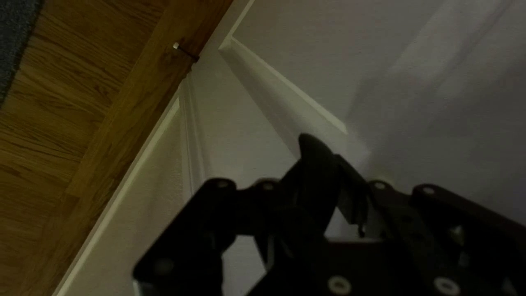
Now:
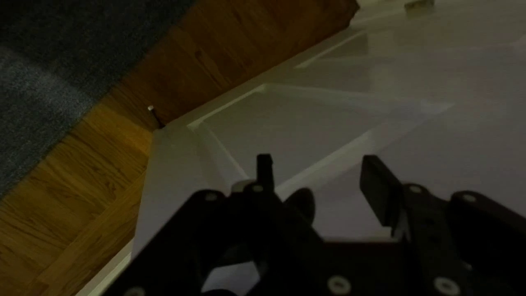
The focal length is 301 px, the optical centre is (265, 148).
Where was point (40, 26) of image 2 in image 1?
out of view
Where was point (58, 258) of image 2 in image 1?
[77, 171]
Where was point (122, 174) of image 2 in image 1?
[108, 73]
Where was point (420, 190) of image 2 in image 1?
on the gripper
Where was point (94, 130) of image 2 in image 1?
[58, 24]
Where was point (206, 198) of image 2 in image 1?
on the gripper
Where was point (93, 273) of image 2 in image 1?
[117, 181]
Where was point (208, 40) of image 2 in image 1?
out of view
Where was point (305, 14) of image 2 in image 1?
out of view
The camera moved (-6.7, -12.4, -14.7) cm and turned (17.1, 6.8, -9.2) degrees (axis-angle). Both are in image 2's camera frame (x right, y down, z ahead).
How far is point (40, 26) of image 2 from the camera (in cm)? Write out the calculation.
Same point in image 1: out of view, so can't triangulate
Depth ≈ 86.2 cm
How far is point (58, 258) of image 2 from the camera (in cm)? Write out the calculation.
Same point in image 1: (77, 171)
Lens distortion: small
With the camera's turn undone = (77, 171) rotated by (-17.1, -6.8, 9.2) degrees = (1, 233)
Shift in x = 1 - 58 = -57 px
Pixels from centre = 1 - 265 = -264 px
Depth = (focal length * move right - pixels from centre * move ahead) / shift = (301 * (-6.7) - (-264) * (-14.7)) / (-57) = (-2016.7 - 3880.8) / (-57) = -5897.5 / (-57) = 103.5 cm
